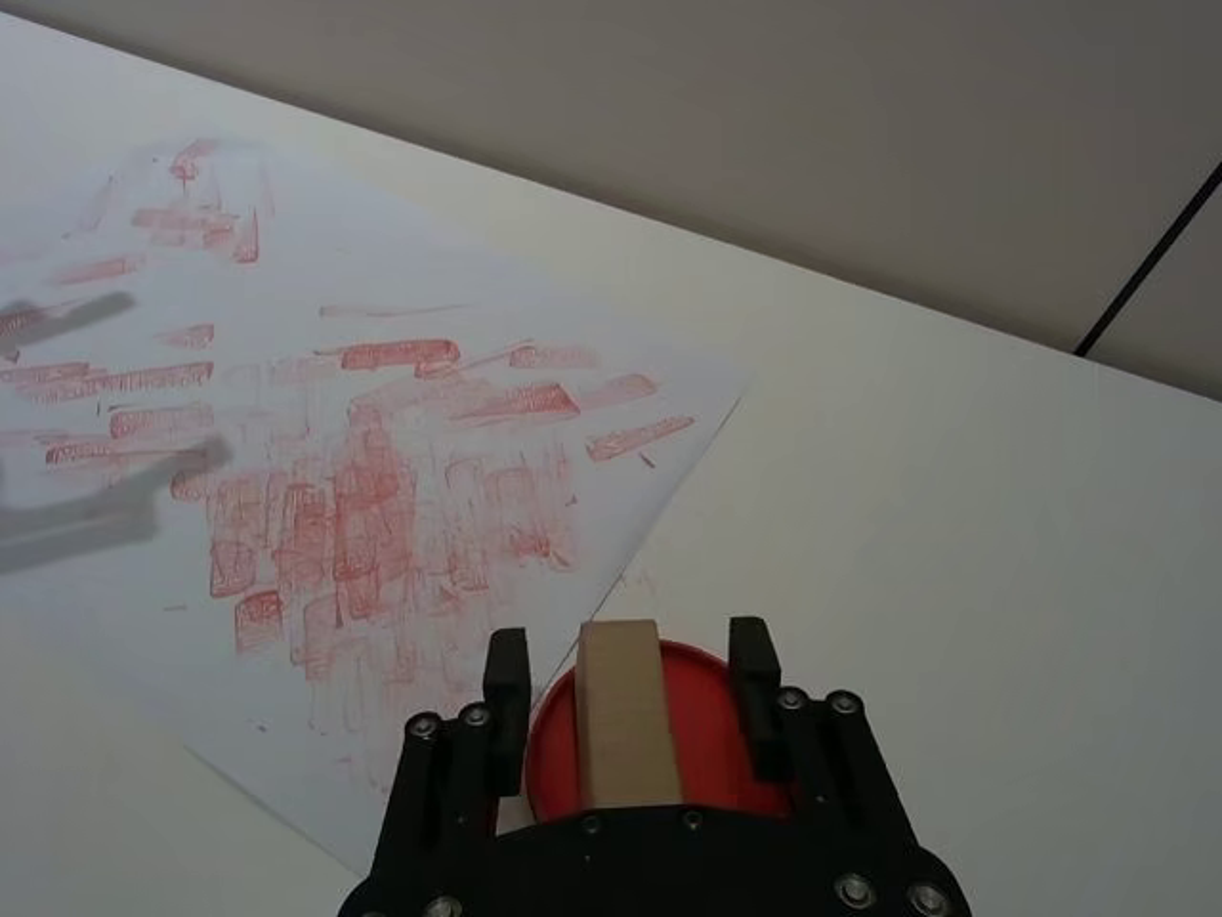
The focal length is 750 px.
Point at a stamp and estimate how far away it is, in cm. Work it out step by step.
Pixel: (621, 717)
Opposite edges: (578, 716), (667, 710)
Span in the image = sqrt((667 - 578)**2 + (716 - 710)**2) = 89 px
True span ~ 1.7 cm
Distance = focal length * true span / span in the image = 750 * 1.7 / 89 = 14.3 cm
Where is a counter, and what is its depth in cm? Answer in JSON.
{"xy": [991, 533], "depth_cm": 26.3}
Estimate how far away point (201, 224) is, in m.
0.316
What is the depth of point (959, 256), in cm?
33.5
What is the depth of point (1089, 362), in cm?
32.1
